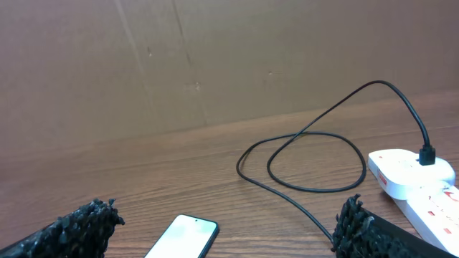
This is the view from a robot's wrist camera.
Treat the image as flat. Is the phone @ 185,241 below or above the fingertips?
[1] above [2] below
2
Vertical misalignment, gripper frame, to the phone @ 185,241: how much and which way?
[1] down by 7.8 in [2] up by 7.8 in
1
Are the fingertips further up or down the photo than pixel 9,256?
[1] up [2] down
1
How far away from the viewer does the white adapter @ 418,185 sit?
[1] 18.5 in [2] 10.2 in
2
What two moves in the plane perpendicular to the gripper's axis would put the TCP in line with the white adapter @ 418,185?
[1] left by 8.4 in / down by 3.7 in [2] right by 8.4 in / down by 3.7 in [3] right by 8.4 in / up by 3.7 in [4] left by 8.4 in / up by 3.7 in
2
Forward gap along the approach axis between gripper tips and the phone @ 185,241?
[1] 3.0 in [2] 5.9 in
2
